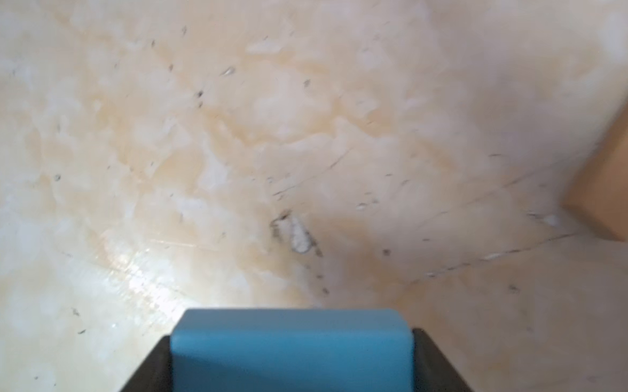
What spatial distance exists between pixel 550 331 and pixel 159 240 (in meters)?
0.183

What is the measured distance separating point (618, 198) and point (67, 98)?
0.259 metres

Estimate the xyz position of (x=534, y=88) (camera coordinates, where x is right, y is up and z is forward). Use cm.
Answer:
(10.7, 5.0, 18.3)

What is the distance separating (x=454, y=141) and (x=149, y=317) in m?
0.164

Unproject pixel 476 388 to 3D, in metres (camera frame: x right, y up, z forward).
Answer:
(0.071, -0.078, 0.176)

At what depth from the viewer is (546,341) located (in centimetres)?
17.9

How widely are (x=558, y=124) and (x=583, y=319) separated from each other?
0.276 feet

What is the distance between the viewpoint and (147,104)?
6.65 inches

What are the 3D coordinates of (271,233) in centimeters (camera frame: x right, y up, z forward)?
(-2.1, -1.6, 17.1)

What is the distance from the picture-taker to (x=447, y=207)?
0.583ft

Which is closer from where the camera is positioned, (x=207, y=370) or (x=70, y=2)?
(x=207, y=370)

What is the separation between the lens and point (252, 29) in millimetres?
174

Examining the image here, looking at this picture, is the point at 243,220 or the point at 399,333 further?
the point at 243,220

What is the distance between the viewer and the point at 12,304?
16.1cm

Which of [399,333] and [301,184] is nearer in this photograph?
[399,333]

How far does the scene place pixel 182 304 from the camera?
0.549 ft

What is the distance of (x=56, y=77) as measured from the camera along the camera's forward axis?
166mm

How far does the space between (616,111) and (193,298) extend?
0.719 ft

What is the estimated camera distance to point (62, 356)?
163mm

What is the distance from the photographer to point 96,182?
166mm

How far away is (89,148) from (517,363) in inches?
8.66
